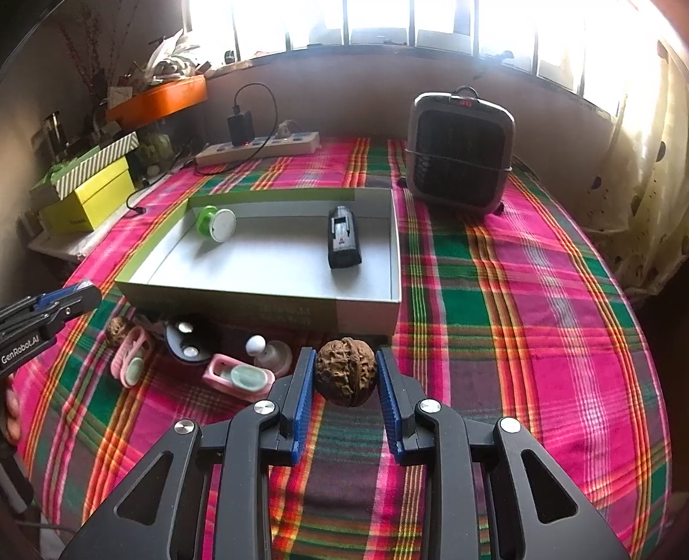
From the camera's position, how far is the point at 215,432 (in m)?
0.067

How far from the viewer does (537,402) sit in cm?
13.1

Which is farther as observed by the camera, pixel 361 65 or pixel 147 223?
pixel 361 65

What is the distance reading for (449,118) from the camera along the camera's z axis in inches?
8.77

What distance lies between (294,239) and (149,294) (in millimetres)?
146

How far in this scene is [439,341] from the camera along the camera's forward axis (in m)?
0.173

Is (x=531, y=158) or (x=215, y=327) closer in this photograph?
(x=215, y=327)

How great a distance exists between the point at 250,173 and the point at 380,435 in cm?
41.8

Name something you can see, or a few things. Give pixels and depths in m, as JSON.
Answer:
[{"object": "heater", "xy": [461, 153], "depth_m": 0.239}, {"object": "green spool", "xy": [214, 223], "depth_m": 0.240}, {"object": "white-knobbed bottle", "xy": [268, 349], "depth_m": 0.151}, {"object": "shallow grey box", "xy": [257, 297], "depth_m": 0.160}, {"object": "power strip", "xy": [251, 148], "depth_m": 0.444}, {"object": "loose walnut", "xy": [116, 330], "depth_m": 0.155}]

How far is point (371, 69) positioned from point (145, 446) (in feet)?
2.209

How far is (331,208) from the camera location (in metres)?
0.275

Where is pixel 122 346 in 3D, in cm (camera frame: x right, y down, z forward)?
(-17.6, 5.1, 15.3)

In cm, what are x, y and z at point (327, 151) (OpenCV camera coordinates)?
(-3.2, -23.8, 45.6)

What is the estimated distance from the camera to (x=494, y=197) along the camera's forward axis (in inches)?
9.96

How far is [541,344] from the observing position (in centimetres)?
16.2

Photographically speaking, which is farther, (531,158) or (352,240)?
(531,158)

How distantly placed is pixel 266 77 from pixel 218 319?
23.45 inches

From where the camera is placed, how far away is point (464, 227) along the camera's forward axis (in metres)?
0.267
